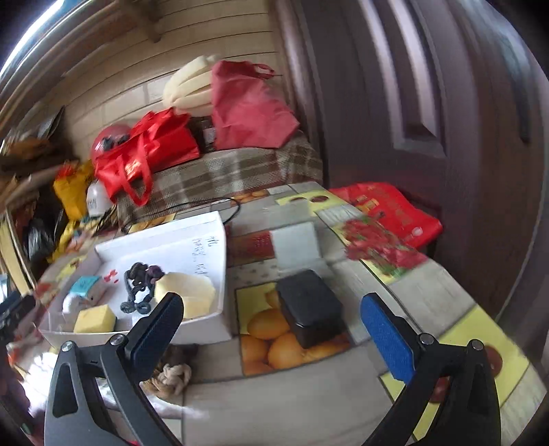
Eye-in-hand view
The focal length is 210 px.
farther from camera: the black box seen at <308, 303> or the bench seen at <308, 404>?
I'd go with the black box.
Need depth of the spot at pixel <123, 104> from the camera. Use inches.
About 27.5 in.
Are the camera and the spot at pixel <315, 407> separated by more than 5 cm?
yes
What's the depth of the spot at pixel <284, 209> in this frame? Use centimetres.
Approximately 25.4 cm.
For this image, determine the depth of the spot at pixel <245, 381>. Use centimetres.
Close to 13.9 cm.
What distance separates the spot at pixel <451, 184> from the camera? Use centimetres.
33.8 cm or so.
